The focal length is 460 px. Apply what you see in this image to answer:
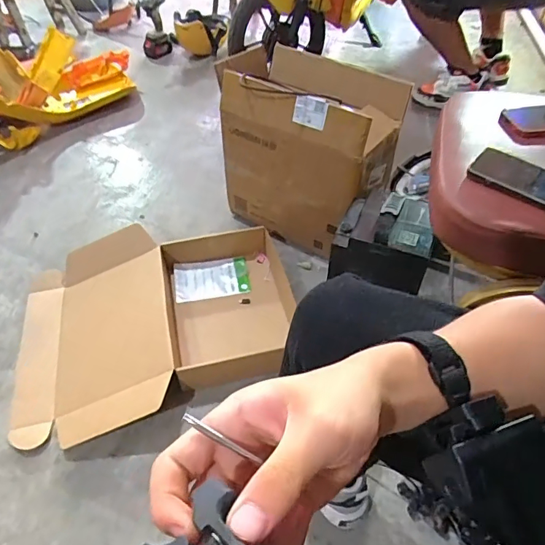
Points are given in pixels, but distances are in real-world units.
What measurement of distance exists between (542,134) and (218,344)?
28.76 inches

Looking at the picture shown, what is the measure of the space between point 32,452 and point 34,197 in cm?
88.3

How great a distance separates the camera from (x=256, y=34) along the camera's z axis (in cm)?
232.3

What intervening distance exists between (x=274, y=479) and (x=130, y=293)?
96.0 centimetres

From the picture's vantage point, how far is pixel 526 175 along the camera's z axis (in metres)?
0.615

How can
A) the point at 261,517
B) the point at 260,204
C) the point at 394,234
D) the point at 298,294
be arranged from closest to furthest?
1. the point at 261,517
2. the point at 394,234
3. the point at 298,294
4. the point at 260,204

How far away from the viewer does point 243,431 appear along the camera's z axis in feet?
0.707

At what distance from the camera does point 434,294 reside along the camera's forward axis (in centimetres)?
113.3

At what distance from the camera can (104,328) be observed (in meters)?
1.025

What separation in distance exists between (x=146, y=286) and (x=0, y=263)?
0.446 metres

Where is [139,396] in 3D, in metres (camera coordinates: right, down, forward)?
(-0.256, 0.237, 0.882)

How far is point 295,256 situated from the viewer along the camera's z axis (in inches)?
48.13

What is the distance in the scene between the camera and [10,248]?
1269 millimetres

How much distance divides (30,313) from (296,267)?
64.4 centimetres

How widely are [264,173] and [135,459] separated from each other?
2.298 ft

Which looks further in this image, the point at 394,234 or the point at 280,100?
the point at 280,100

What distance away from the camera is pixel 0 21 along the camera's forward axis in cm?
212.1

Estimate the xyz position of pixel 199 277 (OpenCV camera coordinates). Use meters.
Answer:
(-0.187, 0.013, 1.180)

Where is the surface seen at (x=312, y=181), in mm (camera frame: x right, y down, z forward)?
(95, -213, 1083)

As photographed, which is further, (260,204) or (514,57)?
(514,57)

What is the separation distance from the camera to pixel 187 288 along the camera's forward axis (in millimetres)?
1165

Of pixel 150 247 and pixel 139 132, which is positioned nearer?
pixel 150 247

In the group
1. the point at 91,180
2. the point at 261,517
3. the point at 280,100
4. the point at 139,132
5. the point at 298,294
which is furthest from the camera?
the point at 139,132
